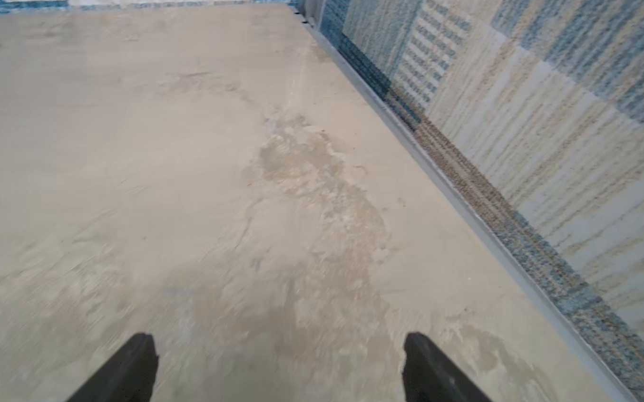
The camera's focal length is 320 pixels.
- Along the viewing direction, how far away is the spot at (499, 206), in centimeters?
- 33.0 cm.
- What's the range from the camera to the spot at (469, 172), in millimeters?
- 349 mm.
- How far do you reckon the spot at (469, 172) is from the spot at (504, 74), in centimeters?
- 9.2 cm.
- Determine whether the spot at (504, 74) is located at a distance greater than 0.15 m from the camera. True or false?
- True.
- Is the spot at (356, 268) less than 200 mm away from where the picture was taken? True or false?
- False.
